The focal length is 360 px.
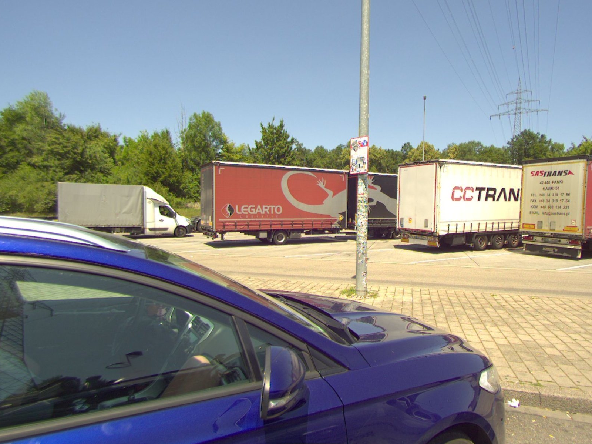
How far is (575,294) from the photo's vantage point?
635 cm

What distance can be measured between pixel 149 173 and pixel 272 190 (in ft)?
75.8

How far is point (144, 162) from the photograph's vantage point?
37.4 meters

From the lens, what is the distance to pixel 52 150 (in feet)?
125

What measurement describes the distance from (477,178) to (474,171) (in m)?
0.37

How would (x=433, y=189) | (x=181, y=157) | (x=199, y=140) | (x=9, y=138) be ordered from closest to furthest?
(x=433, y=189) → (x=199, y=140) → (x=181, y=157) → (x=9, y=138)

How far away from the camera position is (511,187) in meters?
18.0

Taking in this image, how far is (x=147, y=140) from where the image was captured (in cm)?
3870

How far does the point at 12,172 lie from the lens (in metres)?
38.3

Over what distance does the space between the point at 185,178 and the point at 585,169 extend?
37.2 meters

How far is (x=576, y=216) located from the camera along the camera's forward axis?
13.5 metres

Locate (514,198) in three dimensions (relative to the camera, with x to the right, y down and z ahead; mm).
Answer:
(11147, -1163, 18075)

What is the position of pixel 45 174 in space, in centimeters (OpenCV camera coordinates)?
(-2428, -447, 3672)

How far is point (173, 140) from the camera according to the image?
1826 inches

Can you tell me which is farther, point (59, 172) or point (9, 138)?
point (9, 138)

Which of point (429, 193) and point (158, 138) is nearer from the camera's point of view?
point (429, 193)

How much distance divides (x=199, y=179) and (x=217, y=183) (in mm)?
2106

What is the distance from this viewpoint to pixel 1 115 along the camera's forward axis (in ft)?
146

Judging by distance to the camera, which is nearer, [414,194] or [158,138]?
[414,194]

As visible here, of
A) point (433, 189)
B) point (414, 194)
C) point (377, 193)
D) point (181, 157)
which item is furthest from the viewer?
point (181, 157)

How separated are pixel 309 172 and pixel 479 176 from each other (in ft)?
27.9

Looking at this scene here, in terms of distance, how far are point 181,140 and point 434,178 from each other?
33111 mm

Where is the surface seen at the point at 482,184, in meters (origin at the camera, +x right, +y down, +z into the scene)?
(8.87, -1.74, 16.92)
